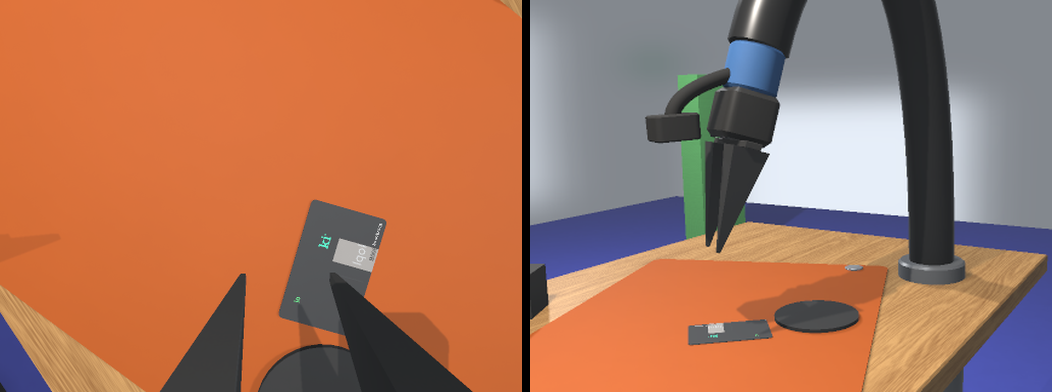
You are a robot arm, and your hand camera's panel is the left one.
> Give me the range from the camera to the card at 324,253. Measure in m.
About 0.206m
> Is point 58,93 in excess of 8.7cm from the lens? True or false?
True
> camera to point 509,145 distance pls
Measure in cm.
About 20.4cm
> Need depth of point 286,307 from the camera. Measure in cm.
About 20.8cm
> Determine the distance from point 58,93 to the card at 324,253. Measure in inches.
About 8.3in
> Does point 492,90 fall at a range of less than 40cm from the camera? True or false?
True
